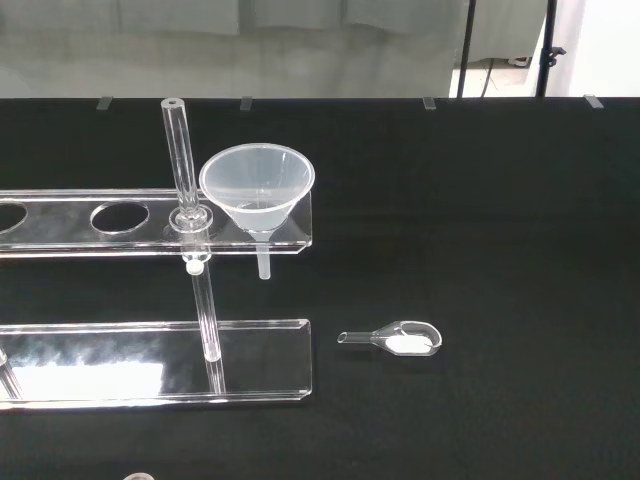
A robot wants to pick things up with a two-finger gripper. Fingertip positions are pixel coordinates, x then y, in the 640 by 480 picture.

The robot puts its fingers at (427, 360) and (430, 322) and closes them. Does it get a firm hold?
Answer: Yes

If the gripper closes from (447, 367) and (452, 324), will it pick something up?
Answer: No

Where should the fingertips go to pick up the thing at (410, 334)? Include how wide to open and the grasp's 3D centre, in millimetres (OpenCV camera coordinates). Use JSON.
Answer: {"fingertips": [[368, 331], [446, 342]], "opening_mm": 81, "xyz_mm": [88, 101, 639]}

